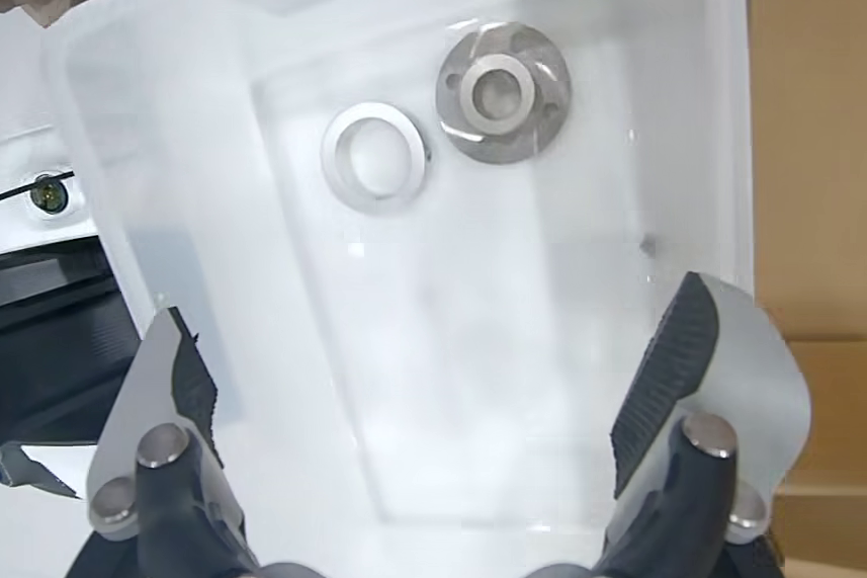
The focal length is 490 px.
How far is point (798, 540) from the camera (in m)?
0.179
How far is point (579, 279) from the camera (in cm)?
23.2
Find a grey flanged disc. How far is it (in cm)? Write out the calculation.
Location: (504, 93)
Endpoints: (503, 23), (503, 163)
Apparent span = 163 − 23 = 140 px
Real span ≈ 6.0 cm
Distance = focal length × real span / apparent span = 490 × 6.0 / 140 = 21.0 cm
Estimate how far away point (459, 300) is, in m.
0.250
